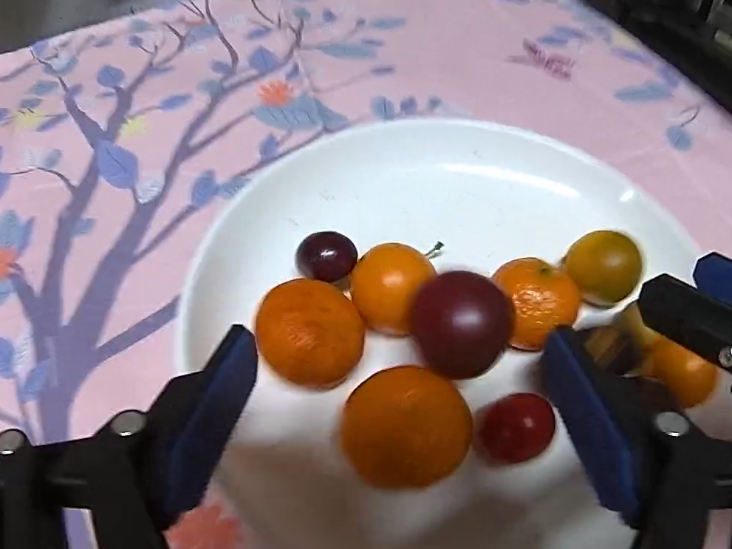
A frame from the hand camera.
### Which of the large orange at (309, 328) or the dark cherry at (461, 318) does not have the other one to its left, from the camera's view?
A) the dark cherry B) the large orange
B

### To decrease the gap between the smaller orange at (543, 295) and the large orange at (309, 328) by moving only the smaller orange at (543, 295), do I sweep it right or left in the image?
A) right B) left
B

